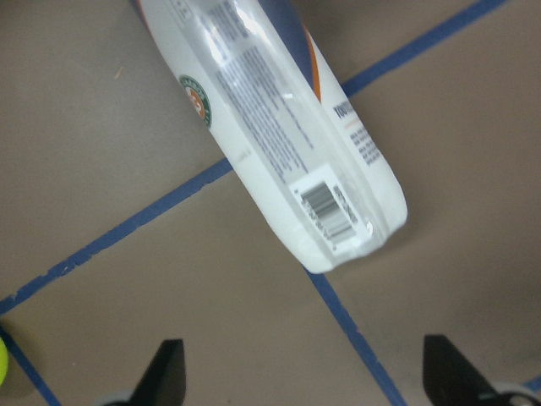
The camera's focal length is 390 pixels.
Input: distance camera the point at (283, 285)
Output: Around 27.4 centimetres.
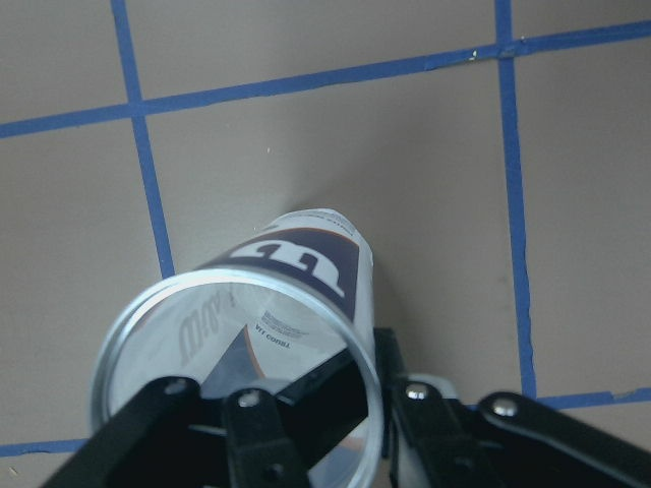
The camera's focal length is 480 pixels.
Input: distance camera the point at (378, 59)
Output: Around 30.4 centimetres.
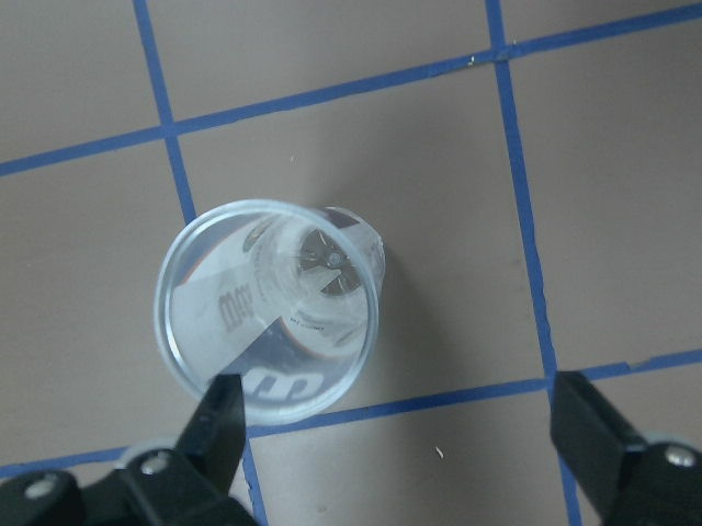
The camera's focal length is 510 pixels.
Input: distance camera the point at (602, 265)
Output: Around 36.6 centimetres.
